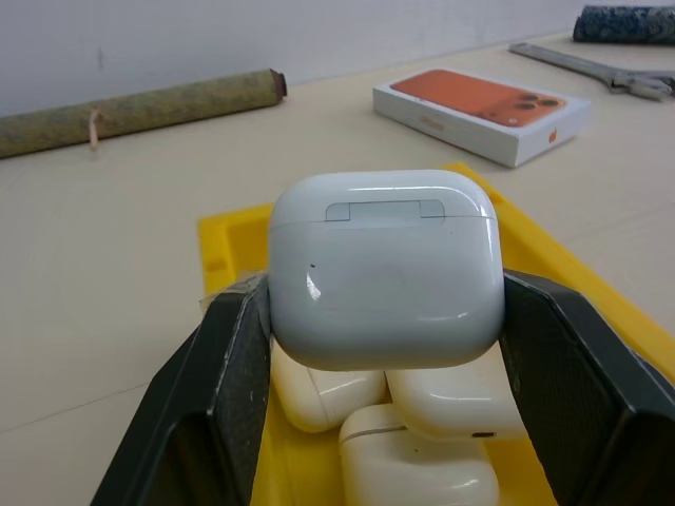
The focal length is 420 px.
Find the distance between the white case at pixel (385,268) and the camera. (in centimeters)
8.6 cm
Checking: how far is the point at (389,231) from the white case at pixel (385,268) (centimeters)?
0.8 cm
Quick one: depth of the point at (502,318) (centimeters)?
8.8 cm
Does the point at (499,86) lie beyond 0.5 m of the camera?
nope
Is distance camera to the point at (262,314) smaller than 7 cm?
nope
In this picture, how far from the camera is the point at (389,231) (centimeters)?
8.8 cm
